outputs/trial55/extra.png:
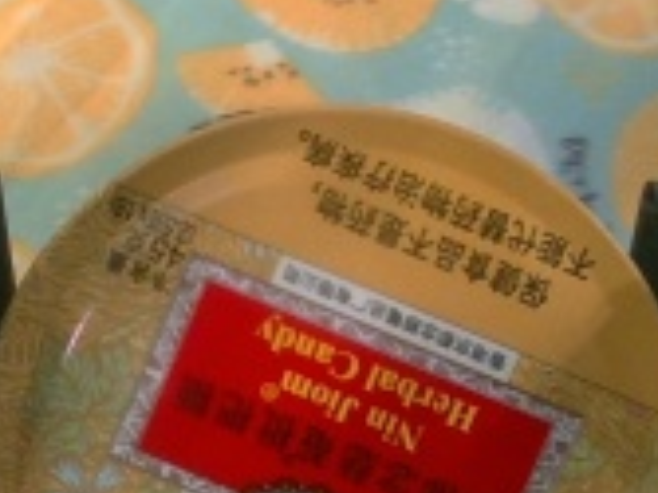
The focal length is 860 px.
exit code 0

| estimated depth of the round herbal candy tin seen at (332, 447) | 75 mm. |
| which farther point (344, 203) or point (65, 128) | Point (65, 128). |
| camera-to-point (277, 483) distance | 74 mm. |
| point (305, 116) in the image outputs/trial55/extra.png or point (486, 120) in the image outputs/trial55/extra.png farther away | Point (486, 120) in the image outputs/trial55/extra.png. |
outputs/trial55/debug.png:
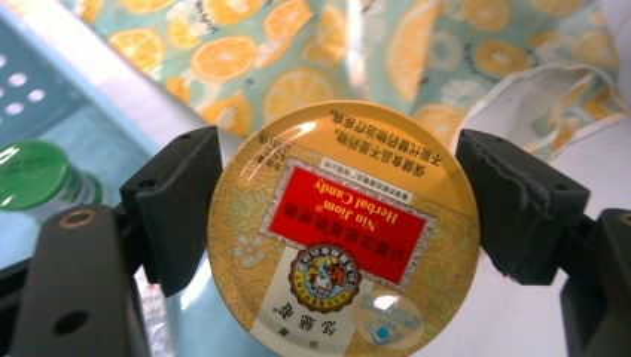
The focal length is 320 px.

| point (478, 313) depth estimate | 216 mm. |
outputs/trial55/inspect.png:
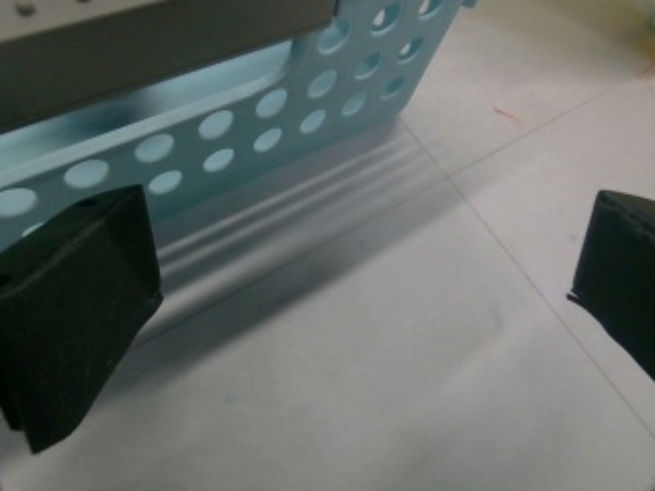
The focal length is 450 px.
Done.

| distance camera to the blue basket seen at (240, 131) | 113 mm. |
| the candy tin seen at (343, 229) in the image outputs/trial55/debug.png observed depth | 74 mm. |
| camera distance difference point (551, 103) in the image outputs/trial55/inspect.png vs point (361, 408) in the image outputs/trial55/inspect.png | 59 mm. |
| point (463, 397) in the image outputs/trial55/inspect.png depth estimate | 125 mm. |
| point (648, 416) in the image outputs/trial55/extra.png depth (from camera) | 77 mm. |
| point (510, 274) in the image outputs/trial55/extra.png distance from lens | 77 mm. |
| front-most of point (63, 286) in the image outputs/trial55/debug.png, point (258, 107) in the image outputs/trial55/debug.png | Point (63, 286) in the image outputs/trial55/debug.png. |
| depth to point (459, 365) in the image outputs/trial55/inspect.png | 129 mm. |
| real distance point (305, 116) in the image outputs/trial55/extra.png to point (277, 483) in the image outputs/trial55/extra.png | 33 mm. |
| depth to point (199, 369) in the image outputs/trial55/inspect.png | 120 mm. |
